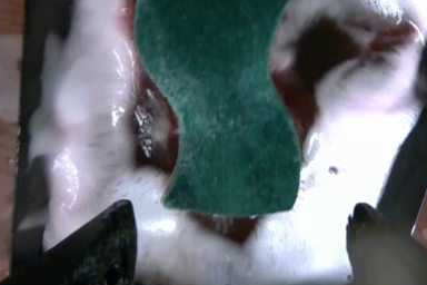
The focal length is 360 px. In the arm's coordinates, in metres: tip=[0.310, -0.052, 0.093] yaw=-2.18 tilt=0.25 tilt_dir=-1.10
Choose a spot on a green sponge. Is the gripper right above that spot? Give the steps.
Green sponge: at (219, 92)
Going straight down, the gripper lands at: (221, 128)
Error right in the image ≈ -0.001 m
Error up in the image ≈ 0.017 m
Image right, in the arm's axes = (cos(yaw), sin(yaw)) = (cos(-2.18), sin(-2.18)) = (-0.572, -0.820)
Image up, in the arm's axes = (-sin(yaw), cos(yaw)) = (0.820, -0.572)
Move = error right × image right + error up × image up = -0.001 × (-0.572, -0.820) + 0.017 × (0.820, -0.572) = (0.015, -0.009) m
Target = tip + move = (0.310, -0.052) + (0.015, -0.009) = (0.325, -0.061) m
Distance to move = √(0.015² + (-0.009)²) = 0.017 m
Lined up (within 0.02 m)? 0.017 < 0.02, so yes
